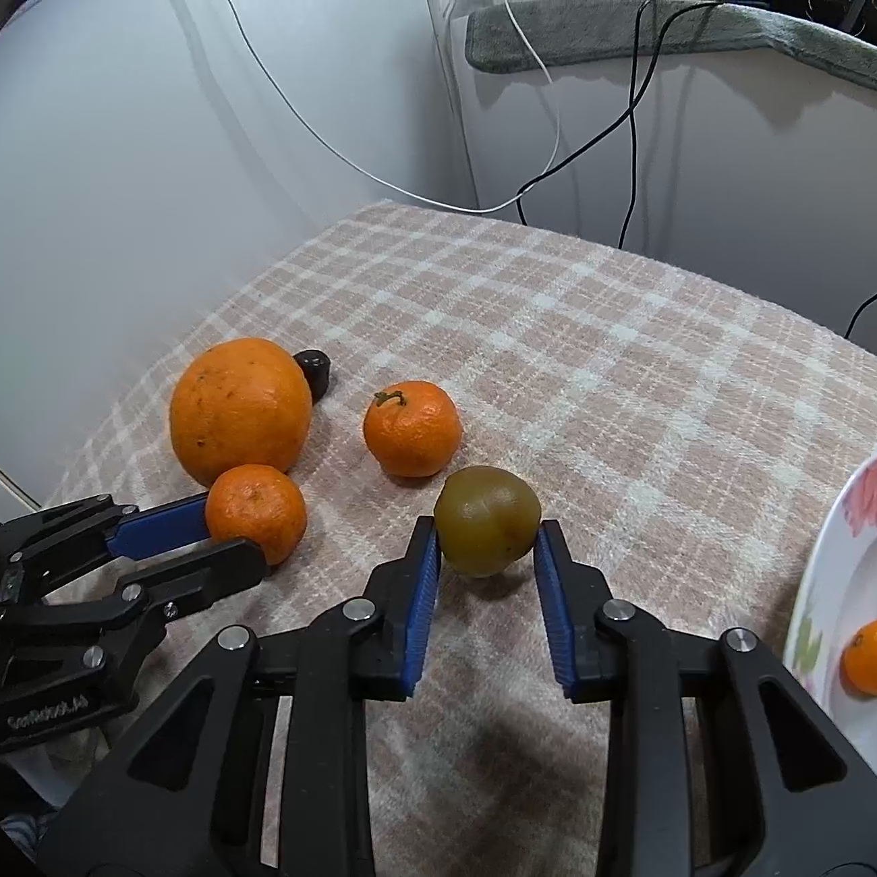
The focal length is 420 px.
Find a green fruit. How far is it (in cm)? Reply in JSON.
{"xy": [488, 513], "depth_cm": 10.9}
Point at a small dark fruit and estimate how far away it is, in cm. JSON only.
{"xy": [312, 360], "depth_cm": 19.8}
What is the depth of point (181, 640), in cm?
12.4
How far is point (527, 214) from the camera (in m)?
0.465
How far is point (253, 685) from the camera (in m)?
0.058
